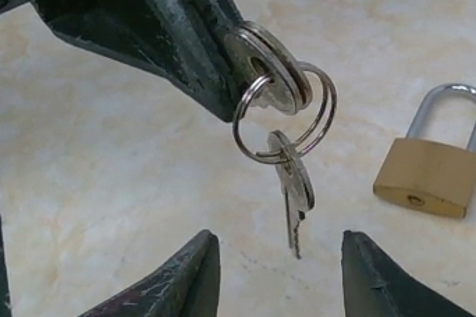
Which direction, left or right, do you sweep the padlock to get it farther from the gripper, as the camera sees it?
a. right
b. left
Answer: a
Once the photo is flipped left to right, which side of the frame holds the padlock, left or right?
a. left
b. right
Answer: a
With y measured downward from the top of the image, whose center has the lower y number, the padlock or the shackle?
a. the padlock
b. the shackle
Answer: b
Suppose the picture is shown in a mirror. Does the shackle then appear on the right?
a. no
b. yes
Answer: a
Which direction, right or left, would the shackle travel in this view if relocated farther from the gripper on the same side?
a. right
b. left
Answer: a
